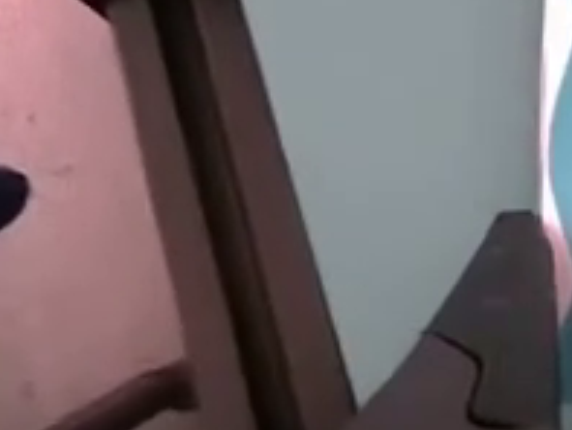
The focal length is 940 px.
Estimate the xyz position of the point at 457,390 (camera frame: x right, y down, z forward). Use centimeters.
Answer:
(1.2, 1.2, 6.7)

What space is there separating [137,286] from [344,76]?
0.869 metres

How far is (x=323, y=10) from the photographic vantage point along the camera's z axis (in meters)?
0.134

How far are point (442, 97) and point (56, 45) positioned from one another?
994 millimetres

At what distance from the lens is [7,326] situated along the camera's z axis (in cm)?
101.9

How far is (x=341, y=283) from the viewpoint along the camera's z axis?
0.127 metres

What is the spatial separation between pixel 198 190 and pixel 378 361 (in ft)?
0.116

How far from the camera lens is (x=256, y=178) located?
0.439 feet

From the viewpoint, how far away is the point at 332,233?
0.128 metres

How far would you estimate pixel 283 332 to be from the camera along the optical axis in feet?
0.425

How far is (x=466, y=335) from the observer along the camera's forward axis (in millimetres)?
75

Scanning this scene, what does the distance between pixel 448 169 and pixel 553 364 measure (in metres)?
0.058

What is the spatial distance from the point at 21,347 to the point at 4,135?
22.3 centimetres

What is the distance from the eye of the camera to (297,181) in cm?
13.1

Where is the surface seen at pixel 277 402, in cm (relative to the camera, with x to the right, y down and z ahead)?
(0.0, 2.4, 13.1)

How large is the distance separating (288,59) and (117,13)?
0.092ft

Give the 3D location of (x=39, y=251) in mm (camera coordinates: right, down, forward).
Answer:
(-236, 32, 1026)

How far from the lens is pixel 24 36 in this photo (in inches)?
42.77
